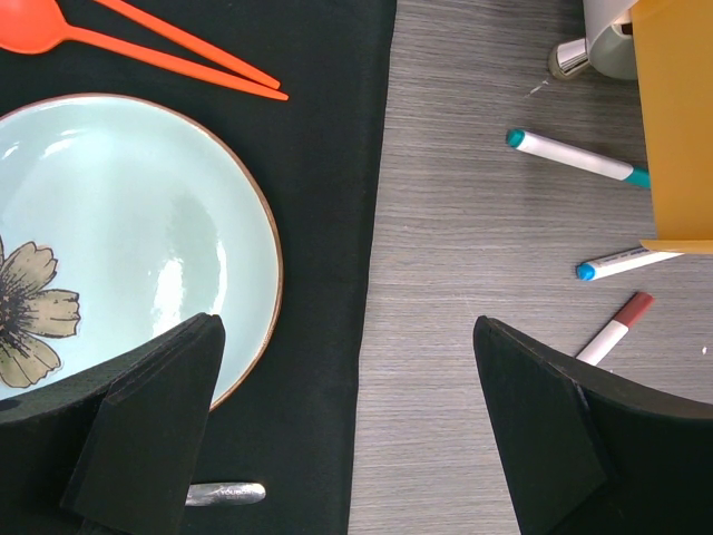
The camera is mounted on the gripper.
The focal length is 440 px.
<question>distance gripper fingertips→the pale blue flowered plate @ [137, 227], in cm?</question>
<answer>17.7 cm</answer>
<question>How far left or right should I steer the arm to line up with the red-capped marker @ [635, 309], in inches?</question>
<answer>Right: 8.2 in</answer>
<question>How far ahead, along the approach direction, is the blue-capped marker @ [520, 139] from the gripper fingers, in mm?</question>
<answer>175 mm</answer>
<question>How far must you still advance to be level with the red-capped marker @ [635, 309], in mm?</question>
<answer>97 mm</answer>
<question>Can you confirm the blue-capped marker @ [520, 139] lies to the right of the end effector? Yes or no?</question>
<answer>Yes</answer>
